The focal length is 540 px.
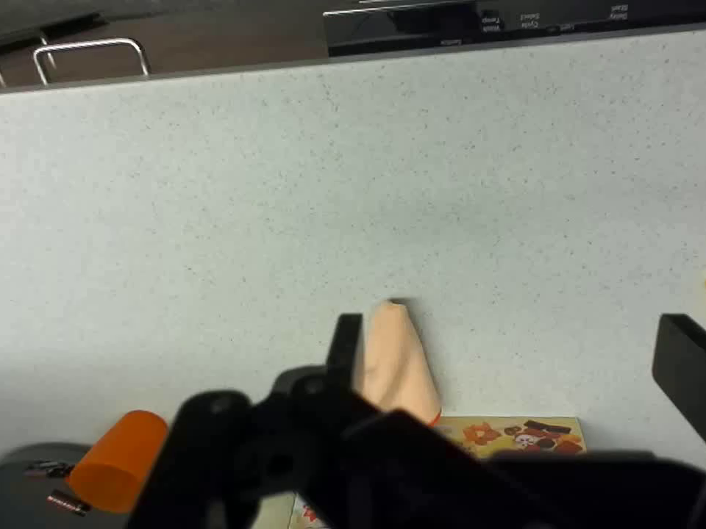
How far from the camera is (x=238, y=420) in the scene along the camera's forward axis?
0.351ft

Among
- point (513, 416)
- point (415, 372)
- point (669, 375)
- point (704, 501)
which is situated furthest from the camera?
point (513, 416)

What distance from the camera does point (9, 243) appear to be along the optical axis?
0.513 metres

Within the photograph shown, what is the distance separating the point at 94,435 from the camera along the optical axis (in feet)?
2.128

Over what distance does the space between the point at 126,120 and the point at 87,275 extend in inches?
6.59

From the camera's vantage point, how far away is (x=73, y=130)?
17.50 inches

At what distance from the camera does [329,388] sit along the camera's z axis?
116mm

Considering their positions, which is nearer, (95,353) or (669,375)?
(669,375)

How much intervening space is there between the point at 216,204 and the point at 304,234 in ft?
0.250

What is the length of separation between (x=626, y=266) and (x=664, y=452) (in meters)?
0.252

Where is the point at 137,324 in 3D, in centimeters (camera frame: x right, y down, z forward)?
(-20.9, 5.9, 54.9)

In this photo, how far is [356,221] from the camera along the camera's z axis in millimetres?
458

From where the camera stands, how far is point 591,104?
38.1 centimetres

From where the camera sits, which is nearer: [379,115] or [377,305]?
[379,115]

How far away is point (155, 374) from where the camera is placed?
0.585 m

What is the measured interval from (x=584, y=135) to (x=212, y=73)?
0.281m

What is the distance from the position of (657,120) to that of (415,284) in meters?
0.233

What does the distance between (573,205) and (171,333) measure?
0.396 metres

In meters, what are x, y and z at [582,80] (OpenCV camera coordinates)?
(0.164, -0.132, 0.373)

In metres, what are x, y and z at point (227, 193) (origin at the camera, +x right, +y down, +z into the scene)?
(-0.103, -0.059, 0.459)

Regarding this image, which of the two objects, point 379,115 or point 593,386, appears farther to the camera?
point 593,386

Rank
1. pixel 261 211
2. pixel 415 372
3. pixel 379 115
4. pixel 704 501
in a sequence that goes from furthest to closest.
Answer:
1. pixel 415 372
2. pixel 261 211
3. pixel 379 115
4. pixel 704 501

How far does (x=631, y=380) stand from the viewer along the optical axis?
513mm
